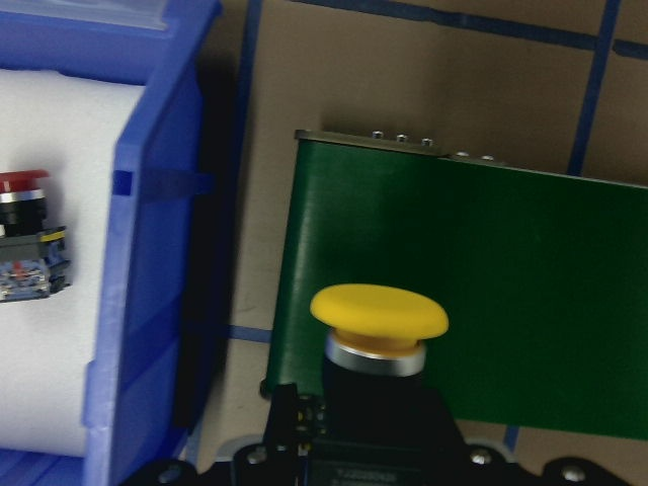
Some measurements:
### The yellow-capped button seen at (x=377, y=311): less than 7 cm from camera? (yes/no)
no

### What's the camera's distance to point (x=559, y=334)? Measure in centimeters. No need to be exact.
27 cm

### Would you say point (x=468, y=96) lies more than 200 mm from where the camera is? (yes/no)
yes

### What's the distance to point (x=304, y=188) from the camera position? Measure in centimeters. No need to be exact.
26 cm

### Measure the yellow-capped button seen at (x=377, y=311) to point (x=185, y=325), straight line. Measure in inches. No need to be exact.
9 in

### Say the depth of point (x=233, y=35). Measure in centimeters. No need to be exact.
31 cm

